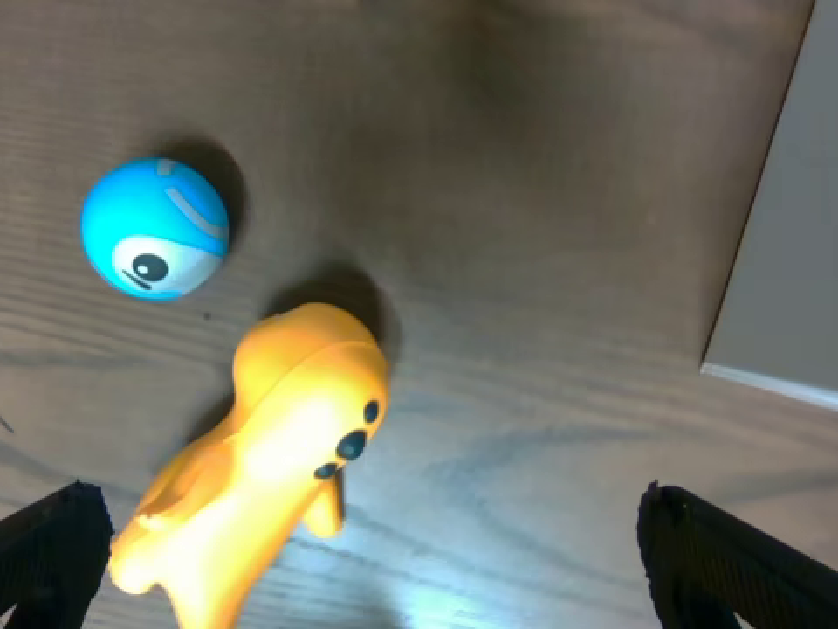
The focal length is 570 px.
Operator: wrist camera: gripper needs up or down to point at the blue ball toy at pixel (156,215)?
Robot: up
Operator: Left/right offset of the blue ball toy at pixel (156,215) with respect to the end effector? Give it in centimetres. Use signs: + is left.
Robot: 8.0
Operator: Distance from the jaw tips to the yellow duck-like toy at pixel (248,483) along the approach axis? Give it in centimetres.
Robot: 9.0
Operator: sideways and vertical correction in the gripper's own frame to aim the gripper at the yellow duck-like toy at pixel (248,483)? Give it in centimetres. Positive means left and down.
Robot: 4.3, 7.6
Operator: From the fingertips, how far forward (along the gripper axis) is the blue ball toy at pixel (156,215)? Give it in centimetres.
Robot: 13.9
